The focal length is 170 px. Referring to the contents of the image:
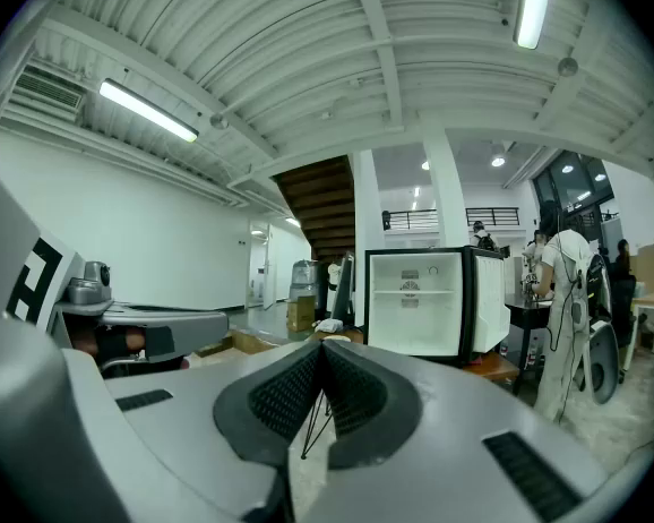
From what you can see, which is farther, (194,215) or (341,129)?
(194,215)

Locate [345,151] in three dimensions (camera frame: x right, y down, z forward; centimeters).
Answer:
(28.3, -162.4, 224.7)

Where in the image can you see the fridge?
(422,301)

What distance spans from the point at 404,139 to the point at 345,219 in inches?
79.49

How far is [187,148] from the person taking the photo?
2.19 meters

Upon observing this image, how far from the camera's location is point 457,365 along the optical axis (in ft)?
2.06

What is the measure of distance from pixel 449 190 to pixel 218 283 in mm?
4705

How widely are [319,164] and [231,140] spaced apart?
1556 mm

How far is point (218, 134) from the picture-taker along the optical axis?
2018 mm

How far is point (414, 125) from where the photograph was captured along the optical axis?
171.8 cm

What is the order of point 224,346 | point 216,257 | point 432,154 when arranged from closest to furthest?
point 432,154 < point 224,346 < point 216,257

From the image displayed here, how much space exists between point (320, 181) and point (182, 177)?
2.69 m

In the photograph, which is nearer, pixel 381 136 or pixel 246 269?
pixel 381 136

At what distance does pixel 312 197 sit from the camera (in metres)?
3.42

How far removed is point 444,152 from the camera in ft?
5.04

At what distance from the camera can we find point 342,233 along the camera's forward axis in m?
3.98

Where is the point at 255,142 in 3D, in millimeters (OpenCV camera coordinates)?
(-1061, -1772, 2104)

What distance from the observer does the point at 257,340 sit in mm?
2370
